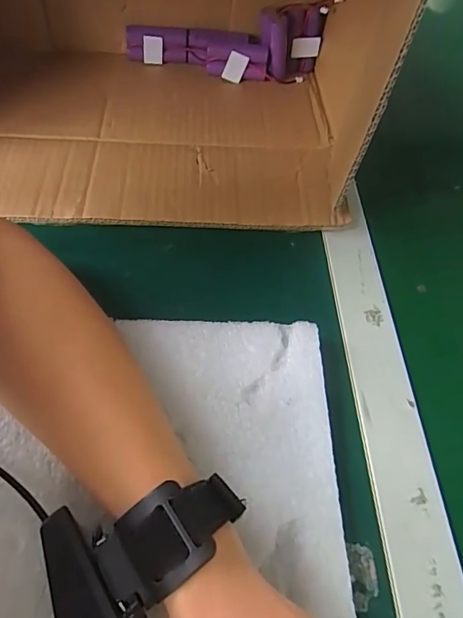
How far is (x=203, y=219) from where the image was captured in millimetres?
371

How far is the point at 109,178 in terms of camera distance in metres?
0.377

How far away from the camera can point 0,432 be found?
0.260 metres

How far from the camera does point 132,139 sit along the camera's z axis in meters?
0.417

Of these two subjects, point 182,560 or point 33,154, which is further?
point 33,154

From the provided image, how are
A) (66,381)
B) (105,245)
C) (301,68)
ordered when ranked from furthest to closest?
(301,68) > (105,245) > (66,381)

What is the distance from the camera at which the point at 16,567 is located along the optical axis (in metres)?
0.228

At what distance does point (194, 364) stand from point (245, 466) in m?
0.069

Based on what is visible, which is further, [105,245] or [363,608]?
[105,245]

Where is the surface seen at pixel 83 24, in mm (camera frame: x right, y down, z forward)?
(-174, -334, 495)

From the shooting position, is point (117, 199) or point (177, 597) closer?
point (177, 597)

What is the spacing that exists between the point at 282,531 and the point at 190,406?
84mm

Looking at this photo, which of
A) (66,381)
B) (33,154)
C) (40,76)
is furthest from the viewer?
(40,76)

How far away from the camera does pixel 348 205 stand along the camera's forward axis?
0.380m

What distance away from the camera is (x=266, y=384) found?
0.291 m

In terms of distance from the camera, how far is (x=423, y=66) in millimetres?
870

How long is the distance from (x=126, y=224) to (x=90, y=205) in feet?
0.110

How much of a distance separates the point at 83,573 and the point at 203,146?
1.158 ft

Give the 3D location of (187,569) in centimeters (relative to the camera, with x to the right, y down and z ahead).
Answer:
(-1.8, 10.3, 18.5)

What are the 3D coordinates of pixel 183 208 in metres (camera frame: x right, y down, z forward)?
(-0.041, -0.085, 0.371)

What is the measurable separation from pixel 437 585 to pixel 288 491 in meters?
0.090

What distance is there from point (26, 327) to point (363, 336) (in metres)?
0.229

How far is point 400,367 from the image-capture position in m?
0.323
